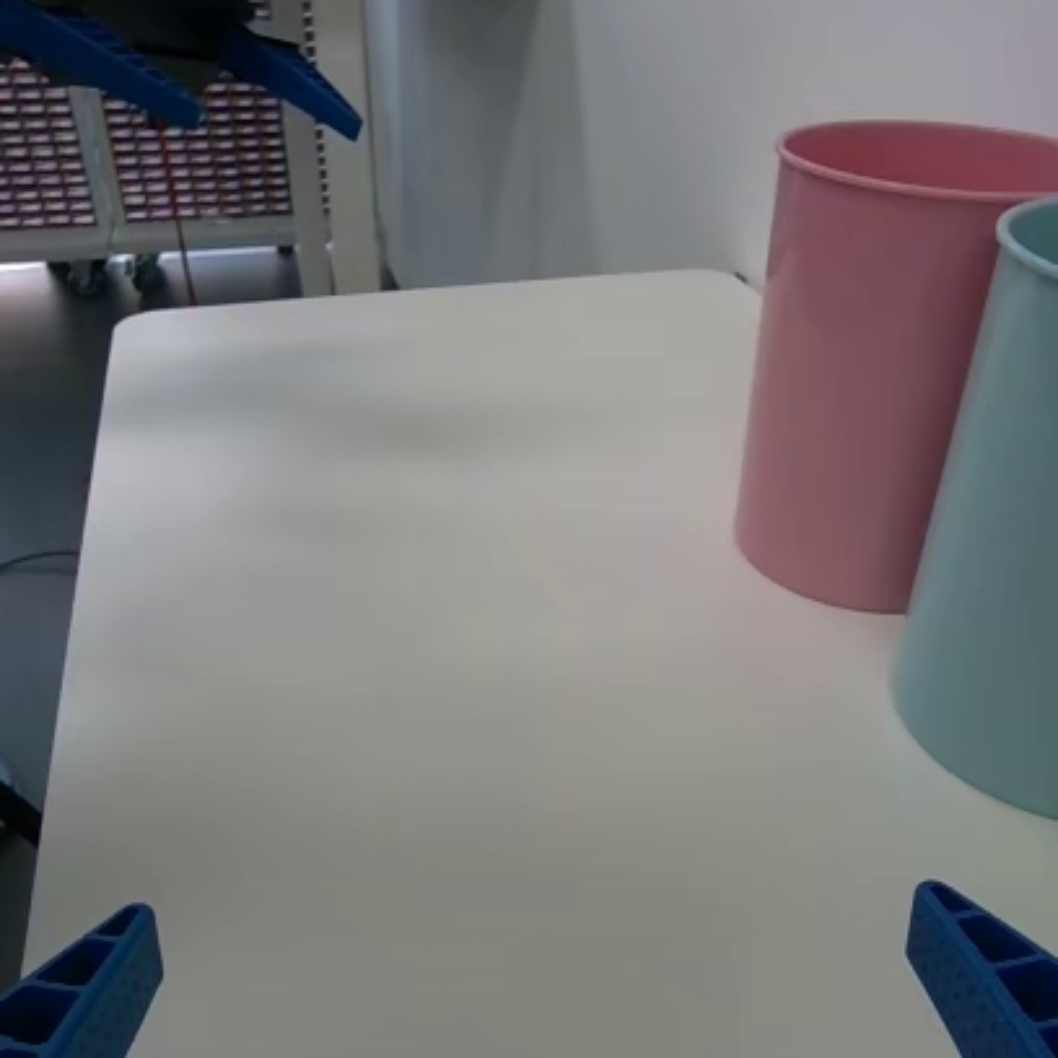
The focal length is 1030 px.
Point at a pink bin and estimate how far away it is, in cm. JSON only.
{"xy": [916, 353], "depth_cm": 47.4}
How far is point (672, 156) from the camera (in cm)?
117.8
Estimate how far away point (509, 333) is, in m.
0.896
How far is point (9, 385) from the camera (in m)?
2.862
